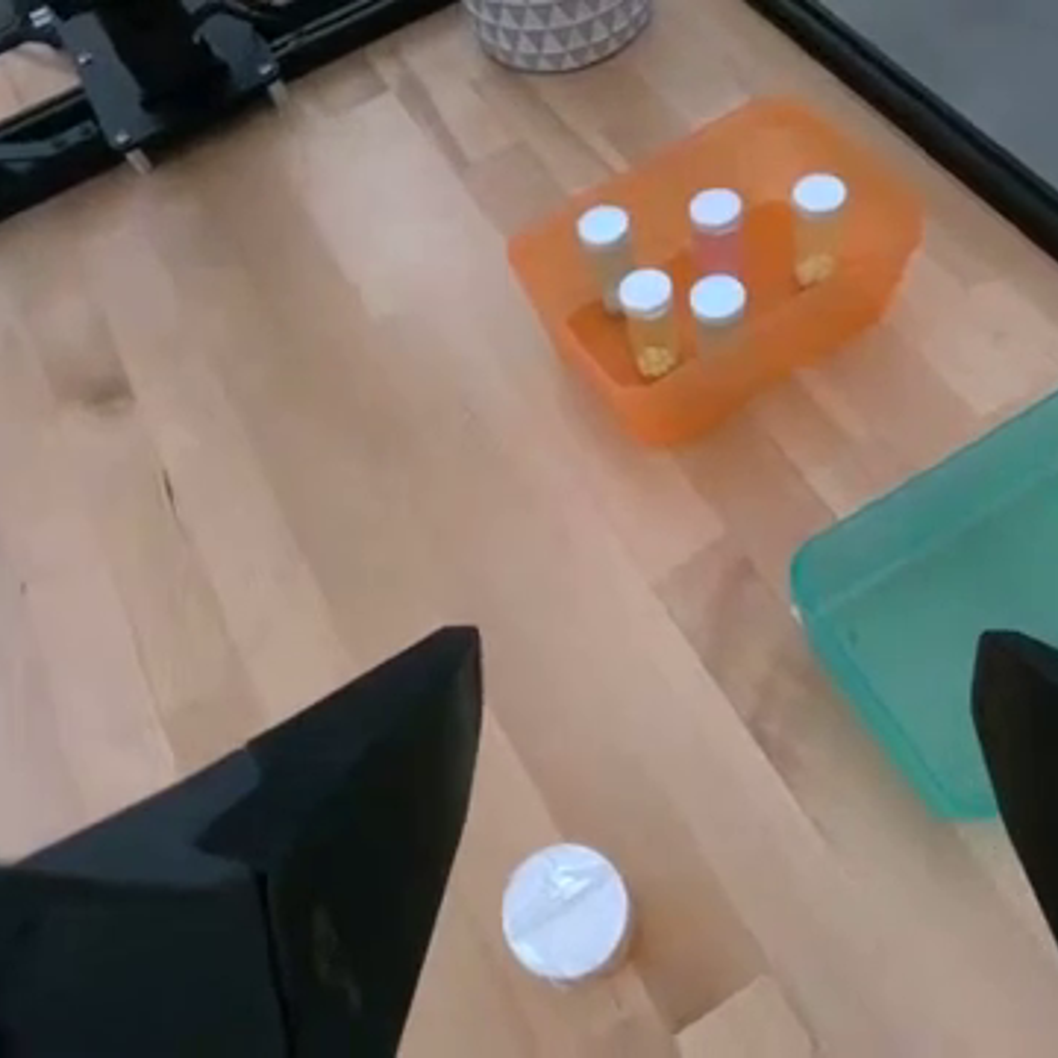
Question: Does the white cap @ 568,900 fit in 0.02 m of space side to side?
Answer: no

Question: distance camera the white cap @ 568,900
Answer in metres.
Answer: 0.339

Question: Work out how far the small bottle @ 815,189 is from the camera's viewpoint. Answer in metres.
Answer: 0.497

Question: In this picture, how far from the camera is the white-capped bottle @ 601,221? Answer in metres.
Answer: 0.505

